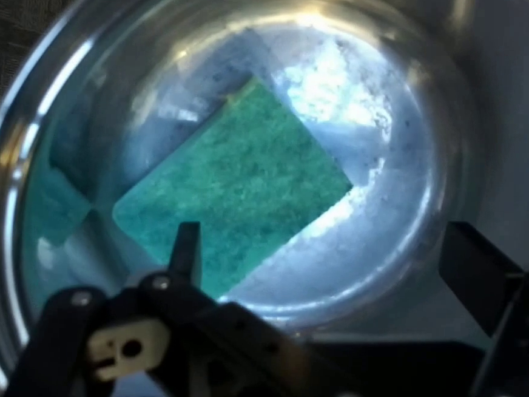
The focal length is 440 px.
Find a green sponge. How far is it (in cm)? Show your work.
Pixel: (249, 179)
Opposite edges: (182, 144), (277, 248)
Size in pixels = √((277 − 182)² + (248 − 144)²) = 141 px
Real size ≈ 6.3 cm
Depth = focal length × real size ÷ size in pixels = 440 × 6.3 ÷ 141 = 19.7 cm
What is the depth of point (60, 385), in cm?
8.1
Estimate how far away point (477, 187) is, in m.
0.186
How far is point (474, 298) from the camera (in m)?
0.137
